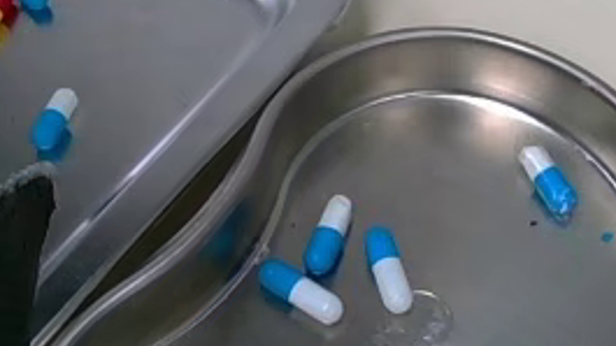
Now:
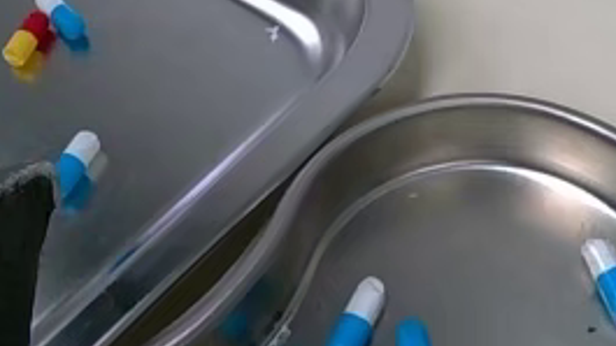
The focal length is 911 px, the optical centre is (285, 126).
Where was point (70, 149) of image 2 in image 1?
[51, 105]
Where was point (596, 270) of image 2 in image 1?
[533, 172]
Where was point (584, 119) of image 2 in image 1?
[514, 43]
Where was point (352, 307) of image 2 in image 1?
[324, 221]
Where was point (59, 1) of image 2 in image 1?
out of view
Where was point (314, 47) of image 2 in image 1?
[267, 0]
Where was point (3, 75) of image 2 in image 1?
out of view
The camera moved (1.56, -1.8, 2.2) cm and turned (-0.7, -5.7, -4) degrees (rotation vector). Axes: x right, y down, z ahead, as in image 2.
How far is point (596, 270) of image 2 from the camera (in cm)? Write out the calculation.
Same point in image 1: (533, 172)
Lens distortion: small
Corrected for the turn = (533, 172) rotated by (0.7, 5.7, 4) degrees = (630, 183)
Parallax in y = 183 - 270 = -87 px
Pixels from centre = 183 - 126 = 57 px
Depth = (focal length * move down - pixels from centre * move ahead) / parallax = (911 * (-1.8) - 57 * 2.2) / (-87) = (-1639.8 - 125.4) / (-87) = -1765.2 / (-87) = 20.3 cm
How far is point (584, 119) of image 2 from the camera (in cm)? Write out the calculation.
Same point in image 1: (514, 43)
Lens distortion: small
Corrected for the turn = (514, 43) rotated by (0.7, 5.7, 4) degrees = (619, 49)
Parallax in y = 49 - 119 = -70 px
Pixels from centre = 49 - 126 = -77 px
Depth = (focal length * move down - pixels from centre * move ahead) / parallax = (911 * (-1.8) - (-77) * 2.2) / (-70) = (-1639.8 - (-169.4)) / (-70) = -1470.4 / (-70) = 21.0 cm
